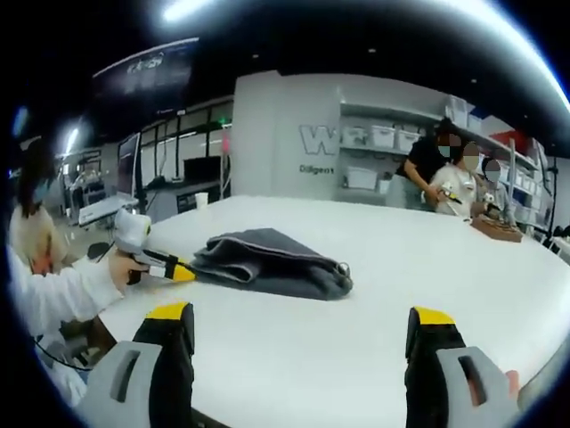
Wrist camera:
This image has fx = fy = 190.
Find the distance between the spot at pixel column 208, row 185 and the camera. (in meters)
The camera is 2.555 meters from the spot at pixel column 208, row 185.
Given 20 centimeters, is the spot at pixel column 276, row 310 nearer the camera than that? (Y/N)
N.
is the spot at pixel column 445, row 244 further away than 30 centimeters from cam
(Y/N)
Y.
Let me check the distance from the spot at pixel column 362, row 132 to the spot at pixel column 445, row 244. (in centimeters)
Close to 196.6 centimeters.
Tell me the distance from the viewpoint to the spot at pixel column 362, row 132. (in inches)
It's roughly 81.2 inches from the lens.
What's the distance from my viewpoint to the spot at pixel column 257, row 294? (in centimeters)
Maybe 32.0 centimeters.
